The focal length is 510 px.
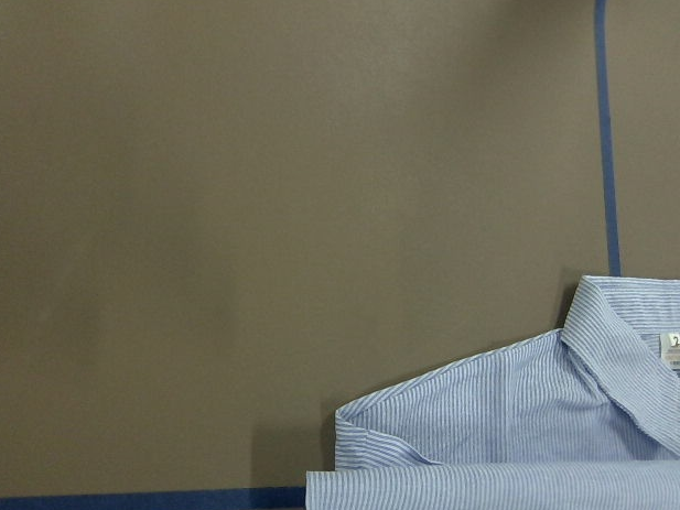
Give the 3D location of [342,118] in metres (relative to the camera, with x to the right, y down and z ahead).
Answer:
(0.001, -0.078, 0.292)

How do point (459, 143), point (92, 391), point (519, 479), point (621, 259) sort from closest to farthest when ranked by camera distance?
point (92, 391)
point (519, 479)
point (459, 143)
point (621, 259)

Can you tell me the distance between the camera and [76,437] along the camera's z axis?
22.3 centimetres

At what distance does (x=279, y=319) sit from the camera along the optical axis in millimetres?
260

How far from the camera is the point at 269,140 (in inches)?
10.85

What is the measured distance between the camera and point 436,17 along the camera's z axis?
0.328 m

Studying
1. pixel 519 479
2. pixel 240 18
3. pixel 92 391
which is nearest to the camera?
pixel 92 391

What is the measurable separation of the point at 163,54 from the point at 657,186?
0.337m

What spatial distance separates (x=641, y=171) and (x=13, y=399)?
15.75 inches

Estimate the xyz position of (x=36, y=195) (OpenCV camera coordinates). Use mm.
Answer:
(-138, -27, 235)

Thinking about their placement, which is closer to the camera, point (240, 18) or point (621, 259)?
point (240, 18)

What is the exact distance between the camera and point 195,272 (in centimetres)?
25.1

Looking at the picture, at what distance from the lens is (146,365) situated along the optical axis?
23.7 cm

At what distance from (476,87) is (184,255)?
0.687 feet

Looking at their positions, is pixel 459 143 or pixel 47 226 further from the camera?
pixel 459 143

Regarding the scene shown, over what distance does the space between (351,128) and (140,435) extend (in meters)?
0.192

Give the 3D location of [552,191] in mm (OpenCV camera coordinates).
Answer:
(138, -42, 332)

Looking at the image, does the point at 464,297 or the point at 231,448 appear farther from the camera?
the point at 464,297

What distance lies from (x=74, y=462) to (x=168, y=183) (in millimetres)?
133

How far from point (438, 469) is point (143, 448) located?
0.455 ft

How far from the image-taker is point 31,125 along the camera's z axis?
0.239m

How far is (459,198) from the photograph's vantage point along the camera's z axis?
0.308 metres

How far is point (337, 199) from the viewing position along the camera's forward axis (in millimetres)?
282
